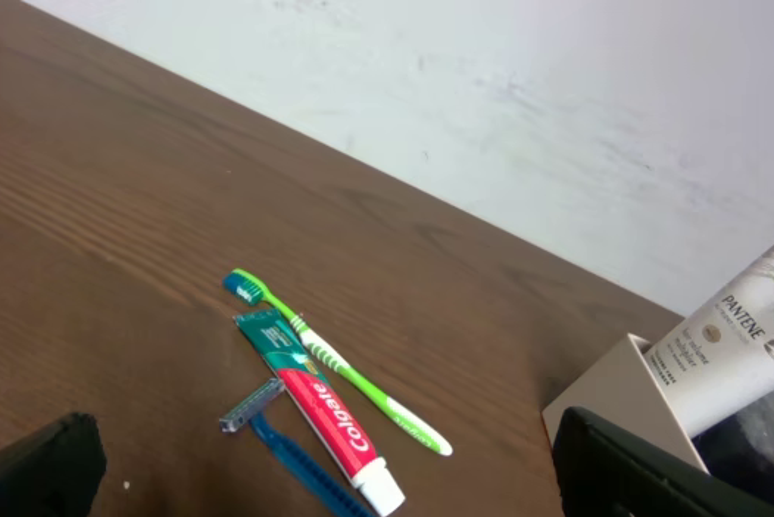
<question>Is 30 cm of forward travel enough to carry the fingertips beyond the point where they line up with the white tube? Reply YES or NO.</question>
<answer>YES</answer>
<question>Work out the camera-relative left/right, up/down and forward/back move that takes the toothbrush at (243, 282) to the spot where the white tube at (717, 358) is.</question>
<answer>26.8 cm to the right, 3.9 cm down, 7.8 cm back</answer>
